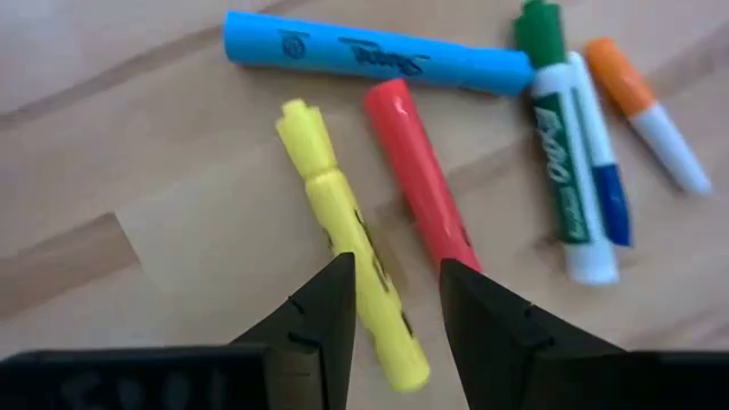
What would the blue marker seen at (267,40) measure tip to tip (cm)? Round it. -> 12
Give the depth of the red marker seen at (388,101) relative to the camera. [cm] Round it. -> 14
